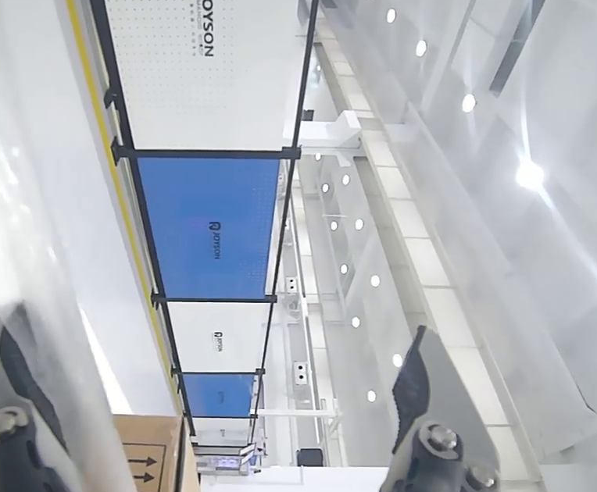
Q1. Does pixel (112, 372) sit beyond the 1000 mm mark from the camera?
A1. Yes.

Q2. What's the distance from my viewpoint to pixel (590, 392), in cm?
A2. About 765.7 cm.

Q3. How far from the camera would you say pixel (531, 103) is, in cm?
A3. About 990.7 cm.

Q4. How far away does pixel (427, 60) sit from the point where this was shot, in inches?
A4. About 508.3 in.

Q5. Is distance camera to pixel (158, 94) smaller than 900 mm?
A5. No.

